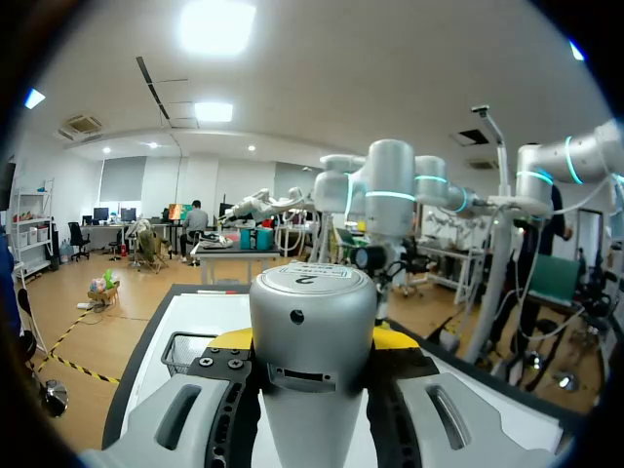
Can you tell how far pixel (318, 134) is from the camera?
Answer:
Maybe 3547 mm.
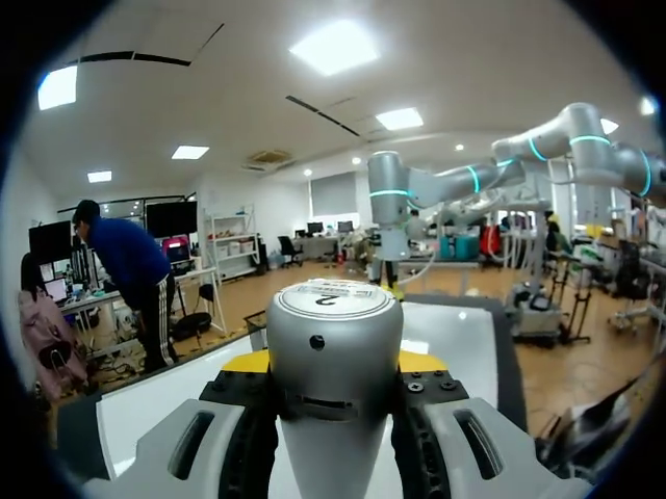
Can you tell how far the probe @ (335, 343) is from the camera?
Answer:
Maybe 65 mm.
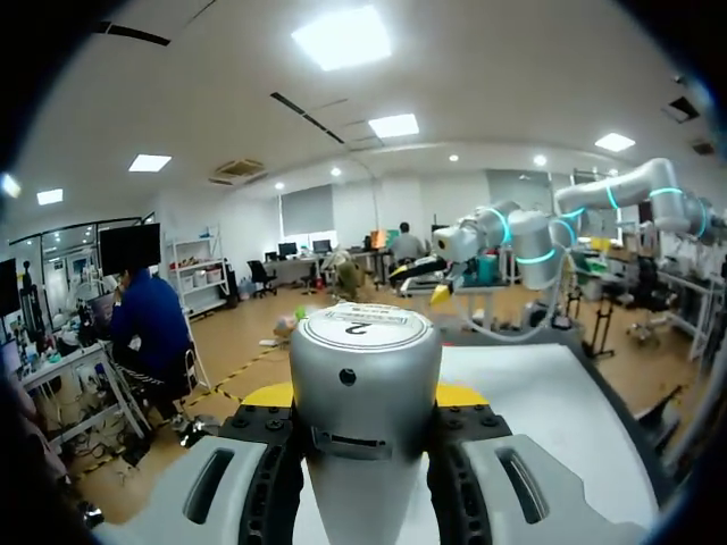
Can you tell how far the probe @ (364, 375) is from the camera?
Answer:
Maybe 61 mm.
